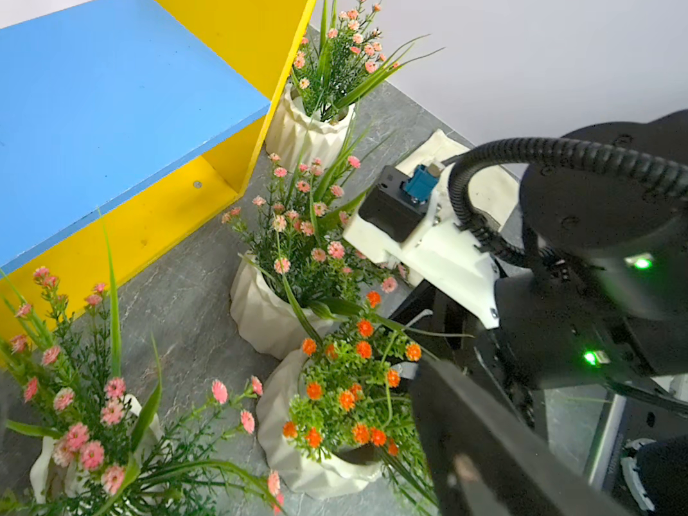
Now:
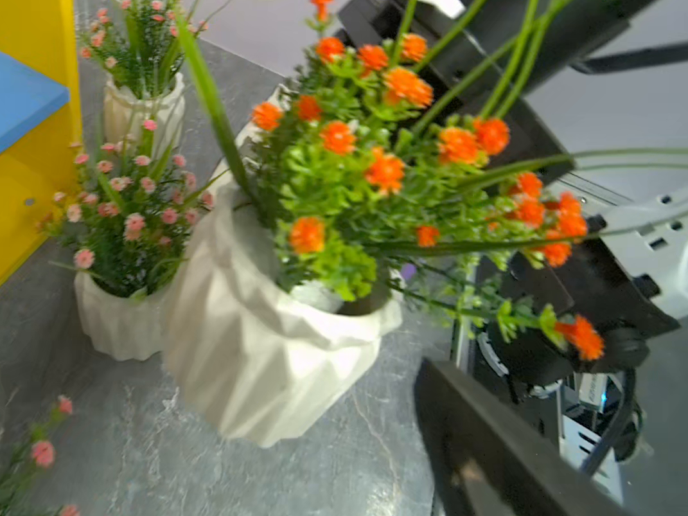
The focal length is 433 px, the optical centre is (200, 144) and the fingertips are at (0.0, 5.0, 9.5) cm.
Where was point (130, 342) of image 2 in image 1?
[273, 340]
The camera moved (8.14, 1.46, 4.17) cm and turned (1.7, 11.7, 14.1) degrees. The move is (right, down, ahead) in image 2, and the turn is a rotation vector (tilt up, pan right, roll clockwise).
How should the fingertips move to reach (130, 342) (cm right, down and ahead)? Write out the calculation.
Same point in image 1: (273, 340)
Lens distortion: small
With the camera's turn undone = (273, 340) rotated by (-1.7, -11.7, -14.1) degrees = (232, 338)
Shift in x = 232 - 130 = 102 px
Pixels from centre = 232 - 200 = 32 px
Depth = (focal length * move right - pixels from centre * move ahead) / shift = (433 * 8.14 - 32 * 4.17) / 102 = (3524.62 - 133.44) / 102 = 3391.18 / 102 = 33.2 cm
Right of the camera ≈ -5.4 cm
Down from the camera ≈ 14.3 cm
From the fingertips = (right, down, depth) - fingertips = (-5.4, 14.3, 33.2) - (0.0, 5.0, 9.5) = (-5.4, 9.3, 23.7) cm
Between the fingers? no
